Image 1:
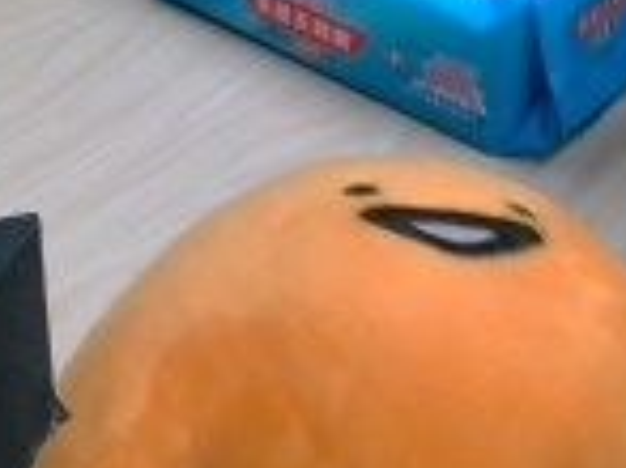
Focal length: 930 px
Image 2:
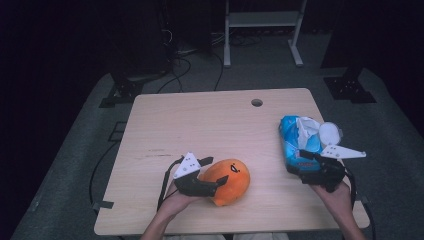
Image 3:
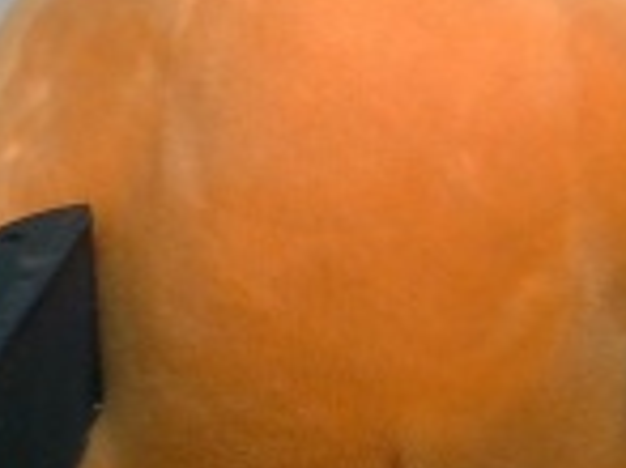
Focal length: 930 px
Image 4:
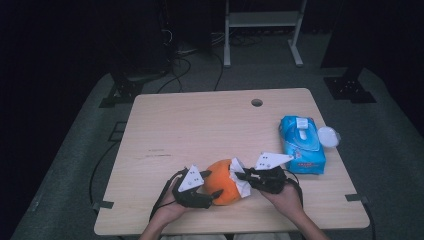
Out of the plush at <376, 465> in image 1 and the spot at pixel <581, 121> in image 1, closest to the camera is the plush at <376, 465> in image 1.
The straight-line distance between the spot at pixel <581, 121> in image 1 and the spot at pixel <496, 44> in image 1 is 0.073 m.
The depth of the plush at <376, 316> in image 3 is 0.088 m.
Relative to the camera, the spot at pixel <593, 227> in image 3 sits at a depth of 0.092 m.
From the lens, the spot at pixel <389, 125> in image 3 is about 0.089 m away.
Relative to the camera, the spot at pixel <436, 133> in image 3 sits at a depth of 0.089 m.
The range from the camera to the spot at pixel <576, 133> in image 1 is 0.367 m.
